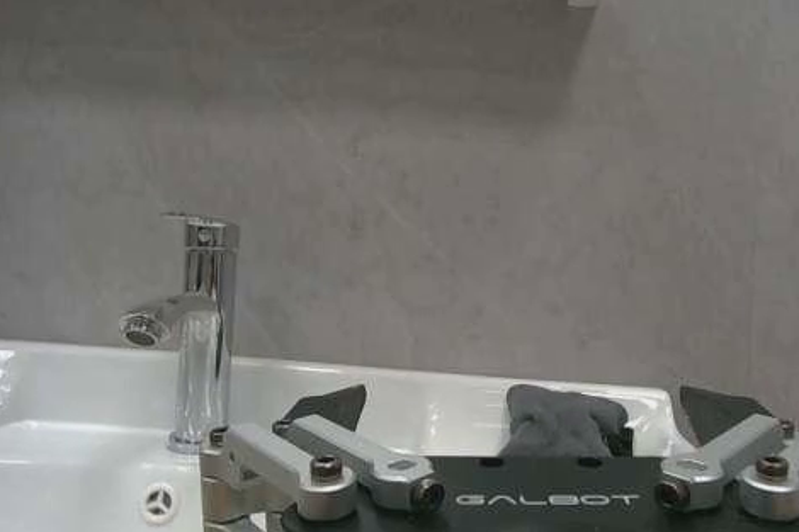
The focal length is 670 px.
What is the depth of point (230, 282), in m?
0.557
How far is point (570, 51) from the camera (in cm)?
64.4
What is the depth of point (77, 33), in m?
0.652
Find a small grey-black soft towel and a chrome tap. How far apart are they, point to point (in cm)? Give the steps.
Small grey-black soft towel: at (555, 424), depth ≈ 52.7 cm
Chrome tap: at (199, 313), depth ≈ 52.9 cm
Difference across the image ≈ 29.6 cm
Depth difference = 52.9 - 52.7 = 0.2 cm
Straight-line distance = √(difference across the image² + depth difference²) = √(29.6² + 0.2²) = 29.6 cm
